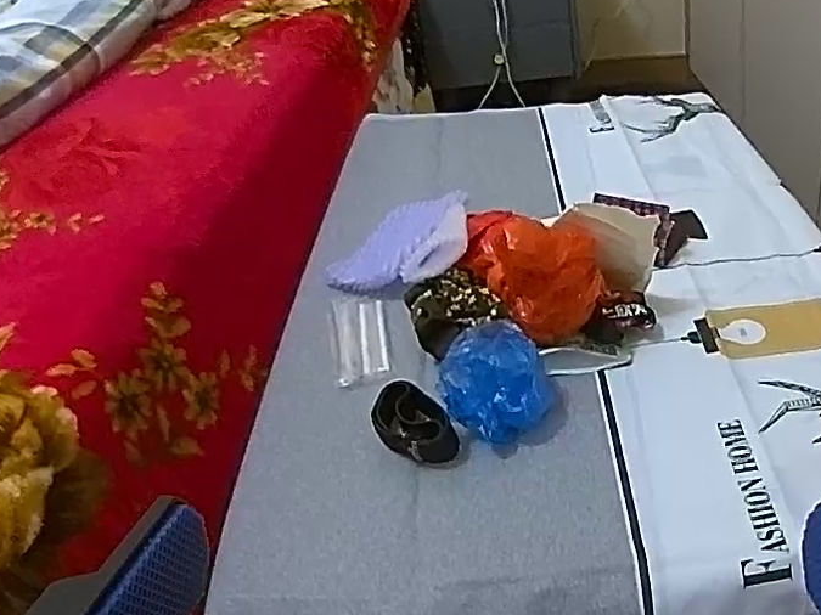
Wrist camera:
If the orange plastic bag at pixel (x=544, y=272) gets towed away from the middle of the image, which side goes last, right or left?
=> Left
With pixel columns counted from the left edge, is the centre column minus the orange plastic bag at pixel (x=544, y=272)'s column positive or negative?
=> Negative
